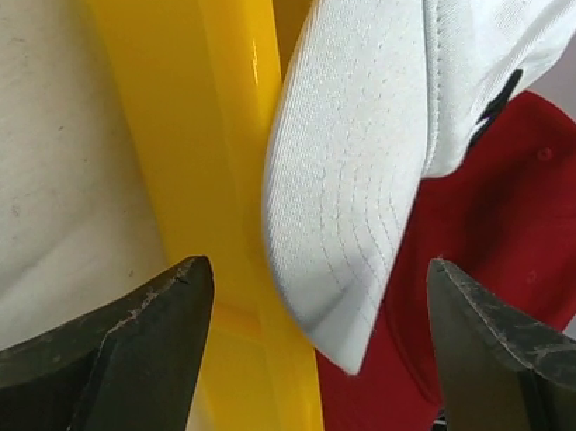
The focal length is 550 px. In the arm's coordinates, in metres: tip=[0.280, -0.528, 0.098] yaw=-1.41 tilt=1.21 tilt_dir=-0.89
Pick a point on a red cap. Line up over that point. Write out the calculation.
Red cap: at (521, 216)
Going straight down, the gripper lands at: (318, 270)
Offset right in the image ≈ 0.143 m
Offset up in the image ≈ -0.035 m (measured in the arm's xy plane; from this camera angle, the point appears above the landing spot)
Image right, in the arm's axes = (cos(yaw), sin(yaw)) = (cos(-1.41), sin(-1.41)) = (0.160, -0.987)
Image up, in the arm's axes = (-sin(yaw), cos(yaw)) = (0.987, 0.160)
Move = offset right * image right + offset up * image up = 0.143 * (0.160, -0.987) + (-0.035) * (0.987, 0.160) = (-0.012, -0.147) m
New position = tip + move = (0.280, -0.528) + (-0.012, -0.147) = (0.268, -0.675) m
Length of the move = sqrt((-0.012)^2 + (-0.147)^2) = 0.147 m
Already lined up (within 0.02 m)? 0.147 >= 0.02, so no
